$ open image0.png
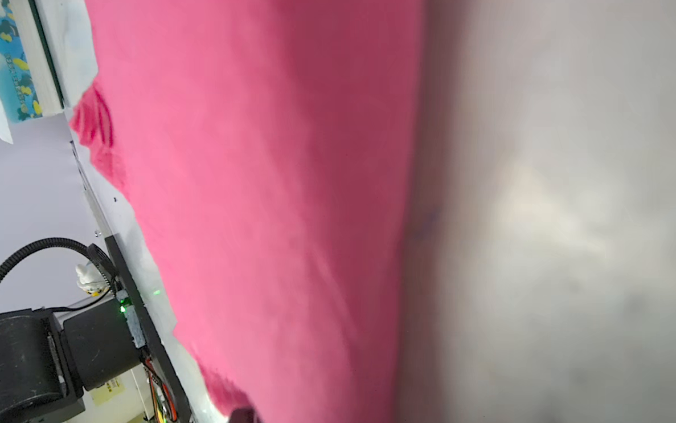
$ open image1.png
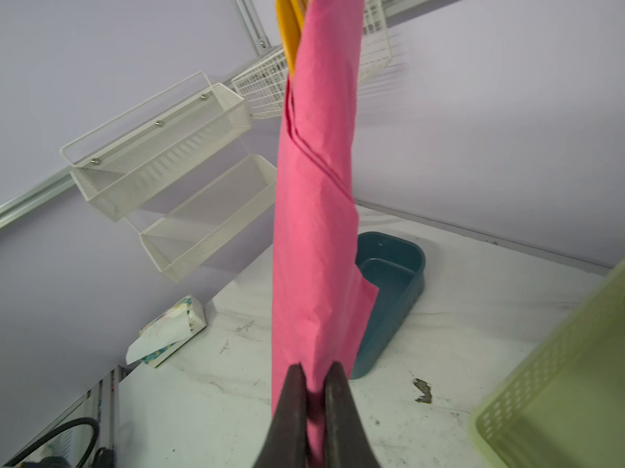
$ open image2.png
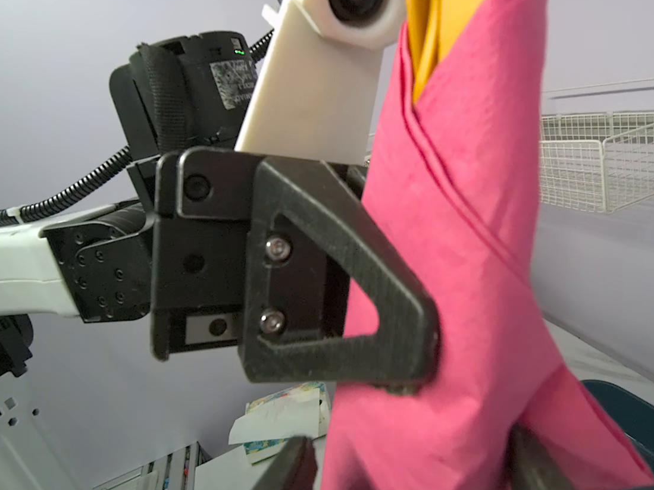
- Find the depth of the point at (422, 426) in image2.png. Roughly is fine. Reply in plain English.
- The z-distance from the camera to the point at (422, 426) in image2.png is 81 mm.
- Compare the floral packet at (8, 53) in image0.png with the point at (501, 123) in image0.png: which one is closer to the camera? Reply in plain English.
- The nearer to the camera, of the floral packet at (8, 53) in image0.png and the point at (501, 123) in image0.png, is the point at (501, 123) in image0.png.
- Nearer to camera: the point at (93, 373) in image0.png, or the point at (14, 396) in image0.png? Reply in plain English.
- Of the point at (93, 373) in image0.png and the point at (14, 396) in image0.png, the shallower in depth is the point at (14, 396) in image0.png.
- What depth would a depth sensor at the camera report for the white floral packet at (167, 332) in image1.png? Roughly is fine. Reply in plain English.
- The distance from the camera to the white floral packet at (167, 332) in image1.png is 591 mm.
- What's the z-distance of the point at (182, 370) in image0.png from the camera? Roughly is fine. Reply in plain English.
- Seen from the camera, the point at (182, 370) in image0.png lies at a depth of 253 mm.
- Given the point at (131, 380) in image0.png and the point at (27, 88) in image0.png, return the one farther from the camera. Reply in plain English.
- When the point at (131, 380) in image0.png and the point at (27, 88) in image0.png are compared by camera distance, the farther is the point at (131, 380) in image0.png.
